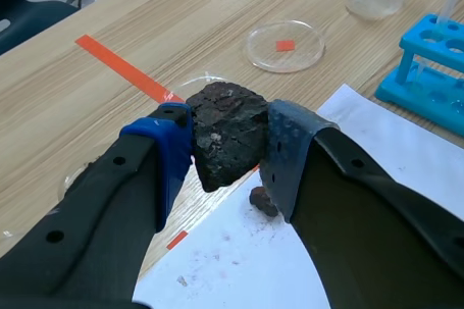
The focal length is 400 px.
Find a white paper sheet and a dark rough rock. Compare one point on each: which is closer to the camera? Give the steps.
White paper sheet: pixel (238, 292), depth ≈ 29.0 cm
Dark rough rock: pixel (228, 113), depth ≈ 14.6 cm
Compare the depths: 14.6 < 29.0
Answer: dark rough rock
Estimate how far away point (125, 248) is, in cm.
10.0
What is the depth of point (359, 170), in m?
0.10
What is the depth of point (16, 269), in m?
0.07
